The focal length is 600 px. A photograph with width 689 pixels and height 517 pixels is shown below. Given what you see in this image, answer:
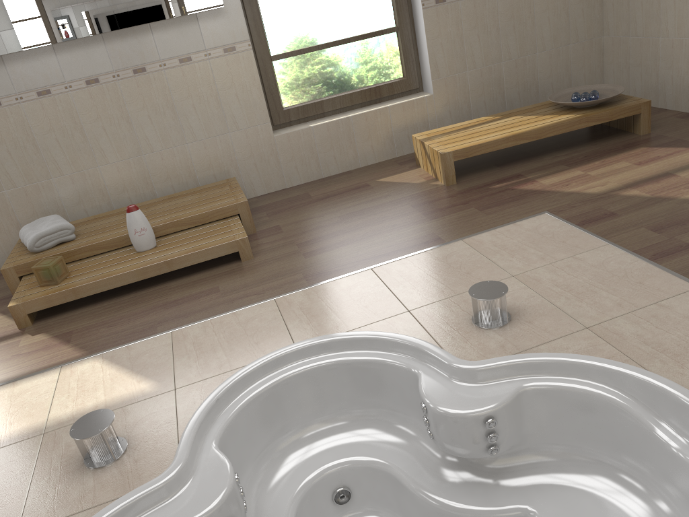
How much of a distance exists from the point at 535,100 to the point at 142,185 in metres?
3.12

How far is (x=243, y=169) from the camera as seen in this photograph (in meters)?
4.33

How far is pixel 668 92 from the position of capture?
4.32 m

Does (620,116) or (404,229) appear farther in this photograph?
(620,116)

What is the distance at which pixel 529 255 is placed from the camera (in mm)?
2766

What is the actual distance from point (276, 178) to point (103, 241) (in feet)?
4.56

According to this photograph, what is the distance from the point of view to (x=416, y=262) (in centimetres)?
292

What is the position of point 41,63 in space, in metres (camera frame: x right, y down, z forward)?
(-1.90, -1.22, 3.73)

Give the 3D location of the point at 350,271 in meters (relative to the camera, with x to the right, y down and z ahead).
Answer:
(0.03, 0.07, 2.98)

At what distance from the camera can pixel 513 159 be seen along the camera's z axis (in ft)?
13.3

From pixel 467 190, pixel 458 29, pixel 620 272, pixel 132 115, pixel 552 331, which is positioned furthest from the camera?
pixel 458 29

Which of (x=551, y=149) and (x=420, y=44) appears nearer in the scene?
(x=551, y=149)

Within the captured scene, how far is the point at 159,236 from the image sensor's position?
3.61 meters

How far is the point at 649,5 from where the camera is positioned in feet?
14.0

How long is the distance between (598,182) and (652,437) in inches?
74.9

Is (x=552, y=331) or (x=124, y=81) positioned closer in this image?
(x=552, y=331)

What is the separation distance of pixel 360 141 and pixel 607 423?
301 cm

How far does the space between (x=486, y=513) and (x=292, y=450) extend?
0.81 metres

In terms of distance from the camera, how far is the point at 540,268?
2631 millimetres

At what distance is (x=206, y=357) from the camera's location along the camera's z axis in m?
2.51

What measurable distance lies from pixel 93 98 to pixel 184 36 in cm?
71

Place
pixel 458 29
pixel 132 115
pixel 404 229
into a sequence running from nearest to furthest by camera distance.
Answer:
1. pixel 404 229
2. pixel 132 115
3. pixel 458 29

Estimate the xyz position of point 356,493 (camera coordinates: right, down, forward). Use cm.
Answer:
(5, 94, 239)
